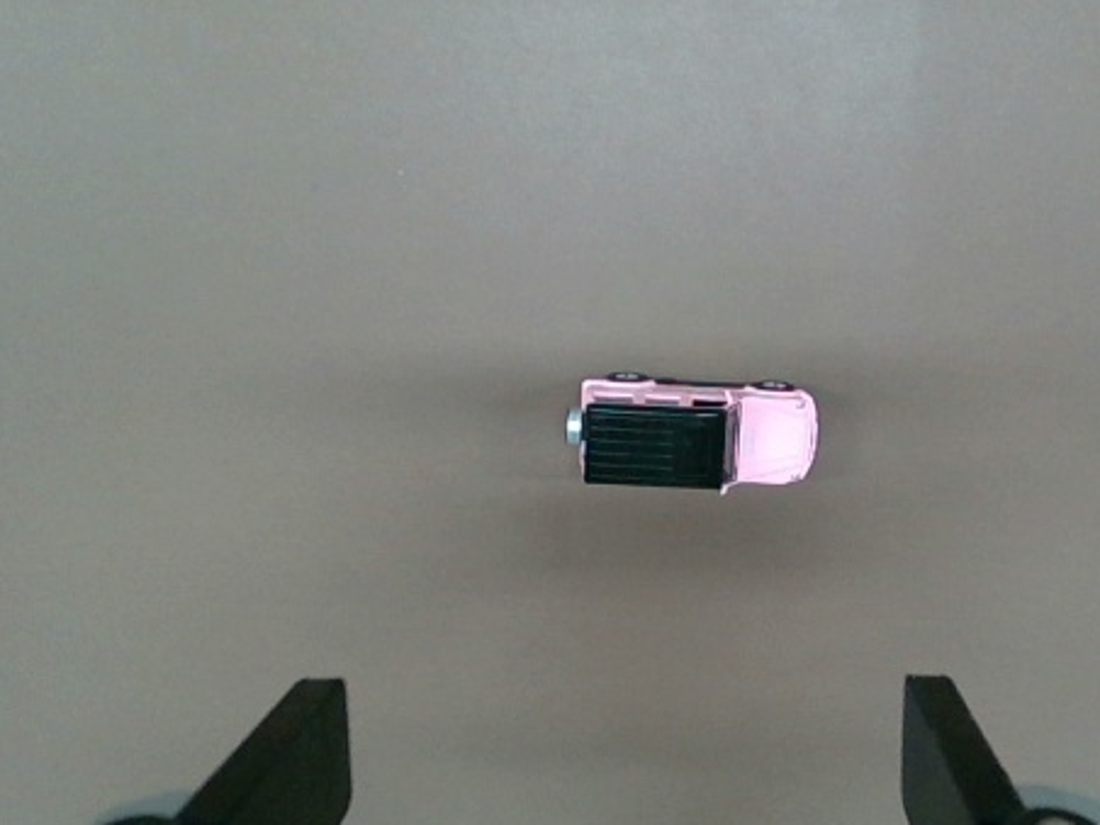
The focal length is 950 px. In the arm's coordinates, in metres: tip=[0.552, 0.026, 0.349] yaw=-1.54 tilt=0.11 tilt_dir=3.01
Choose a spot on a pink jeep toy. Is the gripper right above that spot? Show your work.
Pink jeep toy: pixel (648, 431)
Where the gripper would land: (679, 327)
Offset right in the image: about -0.014 m
Offset up in the image: about -0.042 m
Image right, in the arm's axes = (cos(yaw), sin(yaw)) = (cos(-1.54), sin(-1.54)) = (0.031, -1.000)
Image up, in the arm's axes = (-sin(yaw), cos(yaw)) = (1.000, 0.031)
Move = offset right * image right + offset up * image up = -0.014 * (0.031, -1.000) + (-0.042) * (1.000, 0.031) = (-0.042, 0.013) m
New position = tip + move = (0.552, 0.026) + (-0.042, 0.013) = (0.510, 0.039) m
Length of the move = sqrt((-0.042)^2 + 0.013^2) = 0.044 m
Lined up (within 0.02 m)? 0.044 >= 0.02, so no
